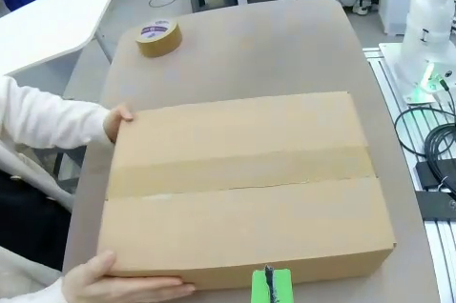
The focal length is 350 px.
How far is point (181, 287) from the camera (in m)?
0.428
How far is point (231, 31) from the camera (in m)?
0.774
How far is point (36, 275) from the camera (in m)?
0.513
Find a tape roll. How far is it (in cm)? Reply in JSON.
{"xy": [160, 37], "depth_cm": 73.3}
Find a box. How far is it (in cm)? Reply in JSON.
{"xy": [224, 190], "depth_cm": 43.9}
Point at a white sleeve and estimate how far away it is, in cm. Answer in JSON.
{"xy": [40, 120], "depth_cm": 52.3}
